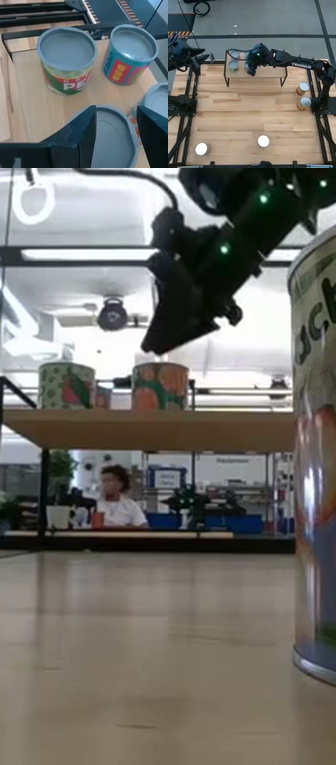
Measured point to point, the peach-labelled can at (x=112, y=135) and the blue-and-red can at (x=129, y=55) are 97mm apart.
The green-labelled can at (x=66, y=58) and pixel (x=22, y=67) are 79mm apart.
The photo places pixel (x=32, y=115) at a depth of 187mm.
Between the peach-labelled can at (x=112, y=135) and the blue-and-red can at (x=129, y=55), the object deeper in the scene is the blue-and-red can.
